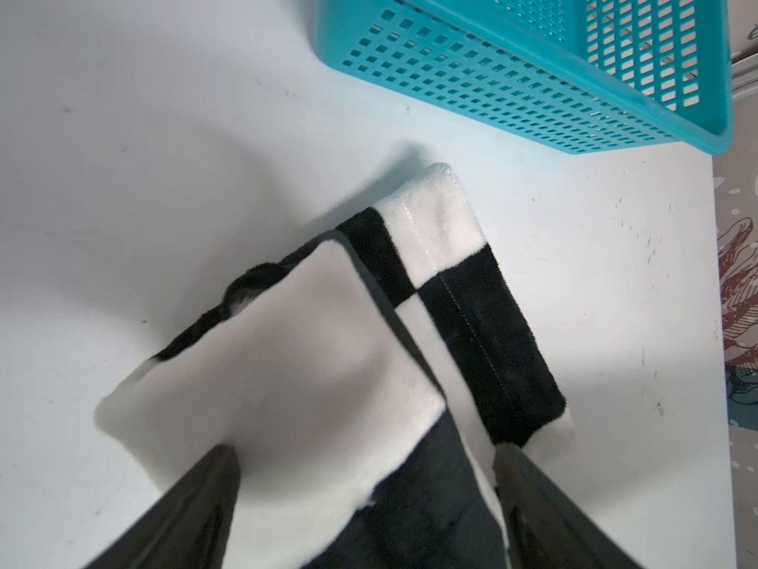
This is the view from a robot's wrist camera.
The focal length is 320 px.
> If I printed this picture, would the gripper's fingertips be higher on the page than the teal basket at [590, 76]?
No.
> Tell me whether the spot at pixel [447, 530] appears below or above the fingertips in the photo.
The spot at pixel [447, 530] appears below the fingertips in the photo.
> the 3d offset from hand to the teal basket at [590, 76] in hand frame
118 millimetres right, 102 millimetres up and 135 millimetres forward, gripper frame.
